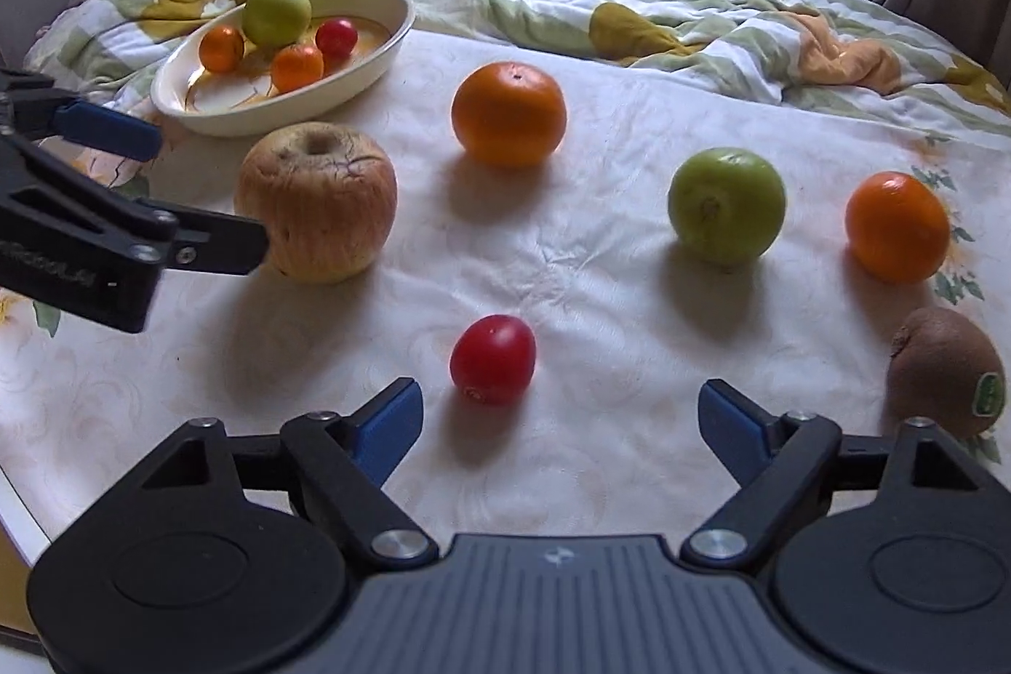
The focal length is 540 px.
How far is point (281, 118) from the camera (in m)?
0.272
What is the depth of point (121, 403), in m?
0.173
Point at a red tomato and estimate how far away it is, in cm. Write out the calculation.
Pixel: (492, 360)
Edges: (479, 402), (508, 315)
Size in the image = √((508 - 479)² + (402 - 315)²) = 92 px
True size ≈ 3.2 cm
Depth = focal length × true size / size in the image = 540 × 3.2 / 92 = 18.8 cm
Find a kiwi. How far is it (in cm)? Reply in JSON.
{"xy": [945, 369], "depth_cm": 16.2}
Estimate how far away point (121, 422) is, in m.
0.167
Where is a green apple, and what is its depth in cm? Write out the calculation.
Pixel: (726, 204)
Edges: (706, 263), (745, 149)
Size in the image = √((745 - 706)² + (263 - 149)²) = 120 px
True size ≈ 5.1 cm
Depth = focal length × true size / size in the image = 540 × 5.1 / 120 = 22.9 cm
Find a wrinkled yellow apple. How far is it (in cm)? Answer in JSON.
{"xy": [315, 210], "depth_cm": 18.3}
